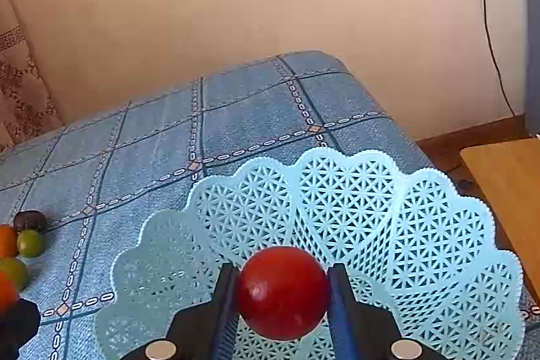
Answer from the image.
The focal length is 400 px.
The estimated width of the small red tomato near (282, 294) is 2.7 cm.
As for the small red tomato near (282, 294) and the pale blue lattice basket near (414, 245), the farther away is the pale blue lattice basket.
